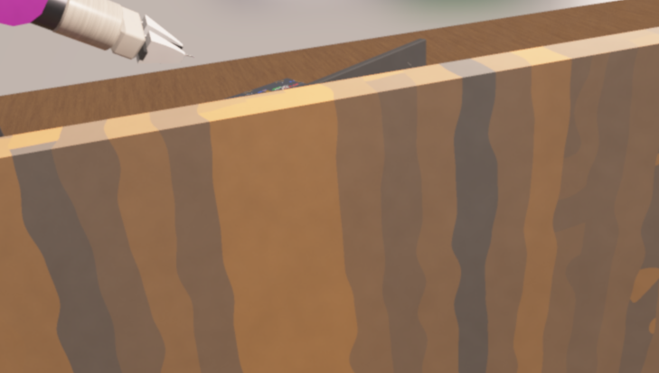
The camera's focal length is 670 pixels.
> Is it the case that point (330, 198) lies farther from the camera than point (280, 83)?
no
> in the picture how much farther away point (165, 33) is than point (654, 283)
Reply in plain English.
Just about 661 mm.
> How far is point (80, 19) from point (330, 198)? Reply in plain English.
It's about 744 mm.
> At what distance from the camera does point (80, 19) appear? Reply in plain English.
Looks like 886 mm.
> How far do you reckon point (654, 283) is from point (165, 33)? Reply in plain English.
It comes to 819 mm.
> What distance separates point (32, 21) from the camera? Reply in plain English.
Somewhere near 871 mm.
> So how far away from us is point (98, 24) in this picture? Reply in plain English.
About 901 mm from the camera.
